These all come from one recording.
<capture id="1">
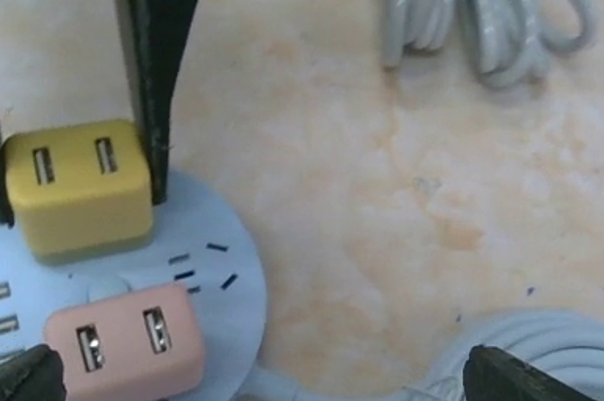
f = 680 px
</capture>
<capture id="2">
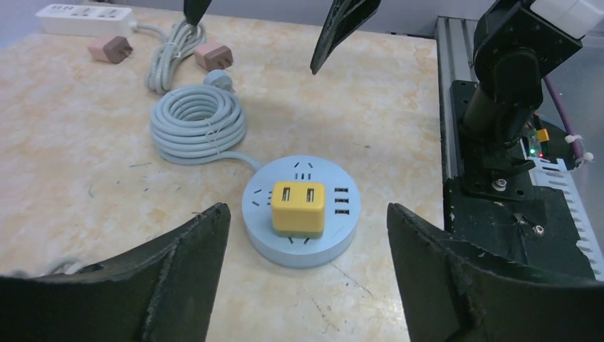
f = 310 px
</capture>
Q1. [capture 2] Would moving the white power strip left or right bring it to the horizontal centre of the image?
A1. Right

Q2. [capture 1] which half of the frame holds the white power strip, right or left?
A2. Left

